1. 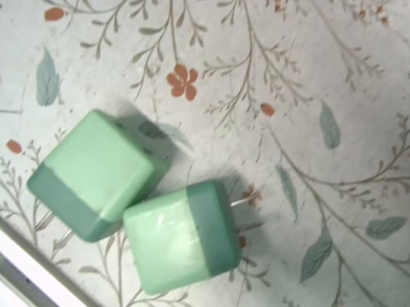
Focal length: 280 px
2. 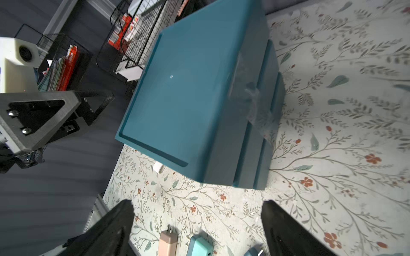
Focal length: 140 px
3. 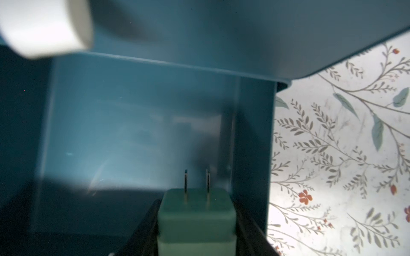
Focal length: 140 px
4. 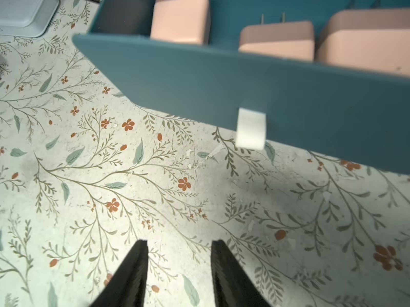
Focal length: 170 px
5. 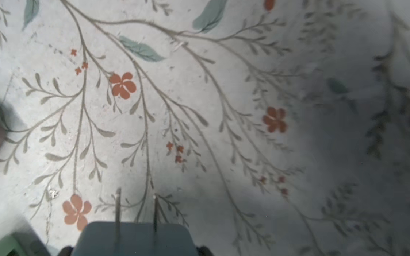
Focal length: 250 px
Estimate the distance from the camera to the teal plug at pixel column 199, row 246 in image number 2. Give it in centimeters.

approximately 29.3 cm

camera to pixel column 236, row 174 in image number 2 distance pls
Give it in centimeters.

approximately 17.2 cm

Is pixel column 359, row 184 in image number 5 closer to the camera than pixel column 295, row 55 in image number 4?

no

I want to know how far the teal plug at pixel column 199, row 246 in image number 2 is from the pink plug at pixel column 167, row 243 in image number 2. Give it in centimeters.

approximately 9.2 cm

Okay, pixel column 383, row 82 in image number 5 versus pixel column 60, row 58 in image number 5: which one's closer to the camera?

pixel column 60, row 58 in image number 5

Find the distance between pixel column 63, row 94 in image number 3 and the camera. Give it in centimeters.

approximately 13.3 cm

